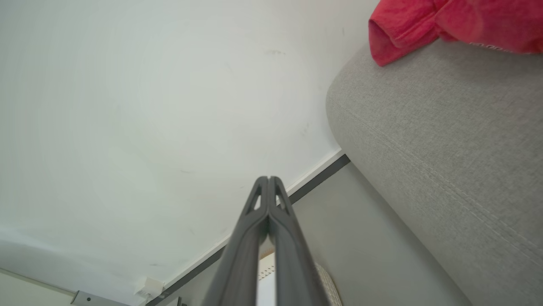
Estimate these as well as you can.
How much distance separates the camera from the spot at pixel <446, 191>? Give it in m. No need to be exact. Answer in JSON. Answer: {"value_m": 0.18}
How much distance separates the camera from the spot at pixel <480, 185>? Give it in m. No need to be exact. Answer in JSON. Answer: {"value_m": 0.16}
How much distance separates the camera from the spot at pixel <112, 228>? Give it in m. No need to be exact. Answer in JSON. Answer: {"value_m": 0.74}
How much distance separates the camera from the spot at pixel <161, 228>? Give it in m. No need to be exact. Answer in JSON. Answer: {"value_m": 0.77}
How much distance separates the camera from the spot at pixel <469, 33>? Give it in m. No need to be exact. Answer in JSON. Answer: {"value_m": 0.16}
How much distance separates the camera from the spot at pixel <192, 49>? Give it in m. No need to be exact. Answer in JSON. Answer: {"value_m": 0.48}
